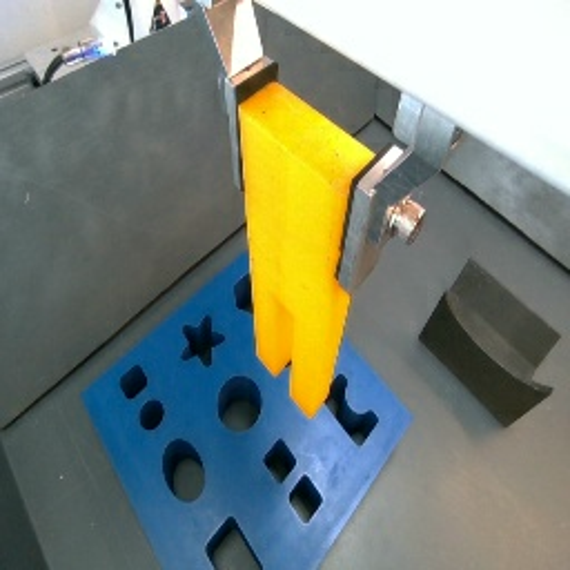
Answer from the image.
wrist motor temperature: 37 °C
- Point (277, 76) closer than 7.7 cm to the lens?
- no
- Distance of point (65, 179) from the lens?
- approx. 37.1 cm
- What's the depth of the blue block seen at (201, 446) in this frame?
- approx. 31.3 cm
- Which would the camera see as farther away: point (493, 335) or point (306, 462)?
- point (493, 335)
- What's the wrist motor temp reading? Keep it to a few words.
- 37 °C
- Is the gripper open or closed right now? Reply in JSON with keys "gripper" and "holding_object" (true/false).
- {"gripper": "closed", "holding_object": true}
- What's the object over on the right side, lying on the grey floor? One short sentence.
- It's a dark grey or black block with a curved, scooped-out face.
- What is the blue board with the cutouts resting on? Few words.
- The grey floor surface
